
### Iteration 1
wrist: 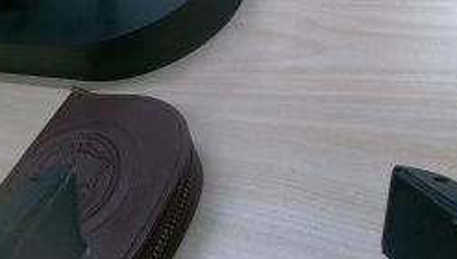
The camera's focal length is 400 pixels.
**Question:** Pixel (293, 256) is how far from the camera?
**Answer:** Roughly 15.2cm from the viewpoint.

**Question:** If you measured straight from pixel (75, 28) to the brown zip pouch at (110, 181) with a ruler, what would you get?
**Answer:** The distance is about 16.1cm.

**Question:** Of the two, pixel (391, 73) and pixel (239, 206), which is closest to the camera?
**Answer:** Pixel (239, 206) is nearer.


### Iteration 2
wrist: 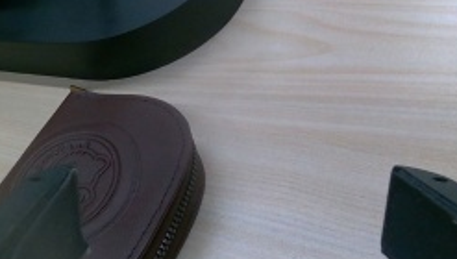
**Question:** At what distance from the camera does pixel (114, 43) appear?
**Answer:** Close to 21.0cm.

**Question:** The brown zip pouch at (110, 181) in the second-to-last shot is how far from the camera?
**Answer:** About 15.8cm.

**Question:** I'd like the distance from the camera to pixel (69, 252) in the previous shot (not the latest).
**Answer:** 8.9cm.

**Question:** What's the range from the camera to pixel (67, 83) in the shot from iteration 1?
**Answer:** I'd estimate 24.5cm.

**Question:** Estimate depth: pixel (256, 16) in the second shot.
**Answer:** Maybe 23.8cm.

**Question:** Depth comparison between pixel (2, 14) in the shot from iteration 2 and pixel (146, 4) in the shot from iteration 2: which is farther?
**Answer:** My answer is pixel (2, 14) in the shot from iteration 2.

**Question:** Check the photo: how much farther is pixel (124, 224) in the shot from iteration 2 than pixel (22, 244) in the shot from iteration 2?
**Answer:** It's 7.6cm deeper.

